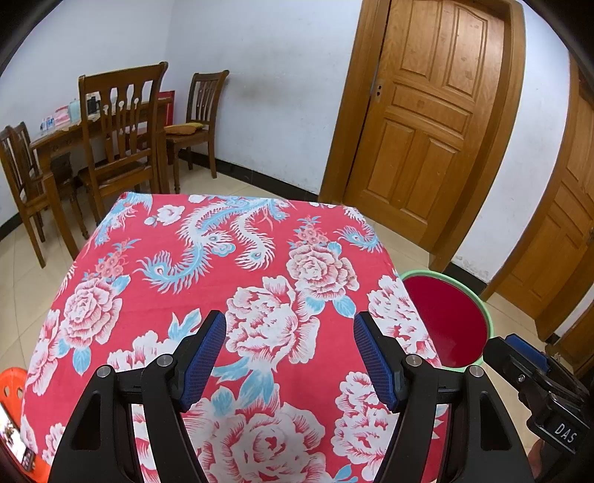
The floral cloth at [230, 282] and the spot at pixel [200, 412]: which of them is farther from the lens? The floral cloth at [230, 282]
From the camera, how far is the spot at pixel [208, 227]? About 38.9cm
Estimate the distance between the camera and the spot at pixel [287, 65]. About 112.1cm
Calculate the distance from the floral cloth at [230, 282] to the spot at pixel [208, 227]. About 13.6cm
For the spot at pixel [227, 202] and the spot at pixel [218, 70], which is farther from the camera? The spot at pixel [218, 70]
The spot at pixel [218, 70] to the spot at pixel [284, 384], how far? About 205.8cm
The spot at pixel [284, 384] and the spot at pixel [362, 77]: which one is nearer to the camera? The spot at pixel [284, 384]
